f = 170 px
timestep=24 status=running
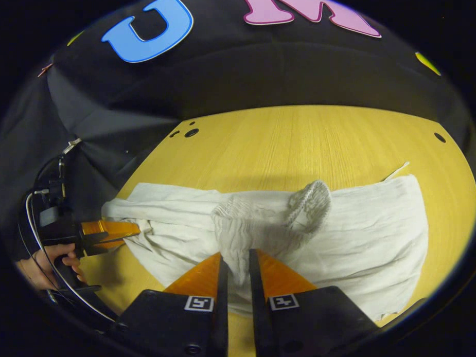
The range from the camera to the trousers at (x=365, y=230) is 14.7 cm.
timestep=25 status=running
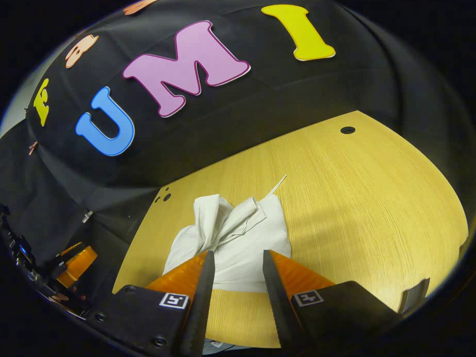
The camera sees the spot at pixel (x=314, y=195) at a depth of 36.9 cm.
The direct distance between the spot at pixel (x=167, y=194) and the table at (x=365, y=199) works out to 92.3 cm.
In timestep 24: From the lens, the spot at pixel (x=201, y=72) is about 34.7 cm away.
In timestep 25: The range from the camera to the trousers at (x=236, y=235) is 35.2 cm.
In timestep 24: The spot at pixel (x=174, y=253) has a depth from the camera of 18.8 cm.
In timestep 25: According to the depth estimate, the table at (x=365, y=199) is 27.6 cm from the camera.
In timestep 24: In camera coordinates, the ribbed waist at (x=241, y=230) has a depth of 17.6 cm.
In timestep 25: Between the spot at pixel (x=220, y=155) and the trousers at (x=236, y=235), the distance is 48.2 cm.
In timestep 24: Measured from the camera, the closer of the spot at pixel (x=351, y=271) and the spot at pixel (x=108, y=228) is the spot at pixel (x=351, y=271).
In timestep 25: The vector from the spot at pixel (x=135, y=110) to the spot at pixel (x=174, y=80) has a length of 21.2 cm.
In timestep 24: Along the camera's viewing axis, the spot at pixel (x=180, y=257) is 18.3 cm out.
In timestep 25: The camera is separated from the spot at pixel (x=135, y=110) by 50.2 cm.
